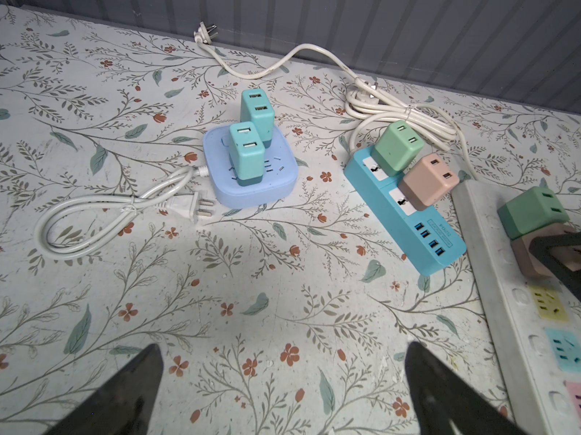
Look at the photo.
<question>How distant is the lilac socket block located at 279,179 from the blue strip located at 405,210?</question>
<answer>5.8 inches</answer>
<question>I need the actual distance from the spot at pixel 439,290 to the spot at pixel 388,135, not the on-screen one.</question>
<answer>6.7 inches</answer>
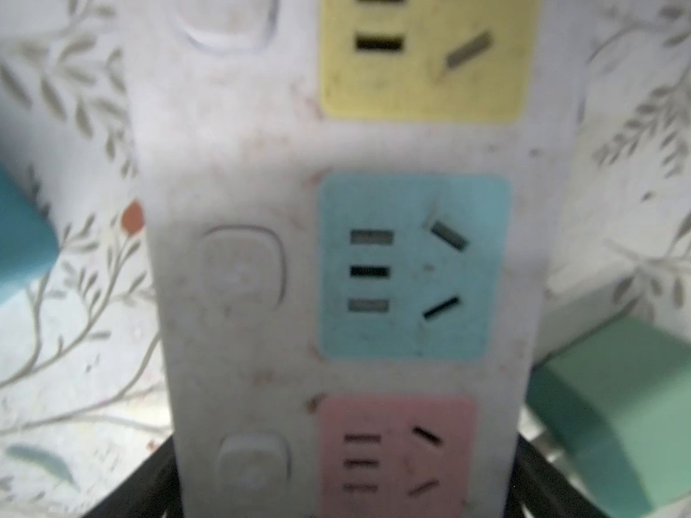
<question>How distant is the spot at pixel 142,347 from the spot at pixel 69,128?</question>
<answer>2.5 inches</answer>
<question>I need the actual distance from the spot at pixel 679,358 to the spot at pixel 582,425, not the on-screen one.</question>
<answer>1.1 inches</answer>
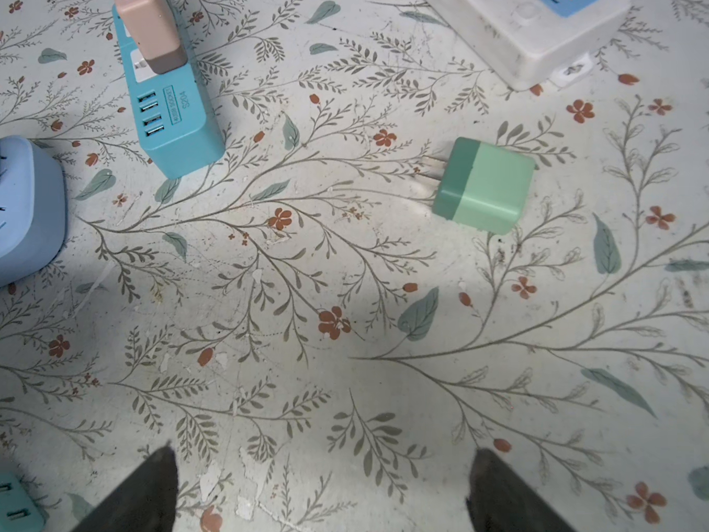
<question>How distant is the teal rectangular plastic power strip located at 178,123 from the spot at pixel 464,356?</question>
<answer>8.9 inches</answer>
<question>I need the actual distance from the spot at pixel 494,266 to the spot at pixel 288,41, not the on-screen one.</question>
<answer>9.2 inches</answer>
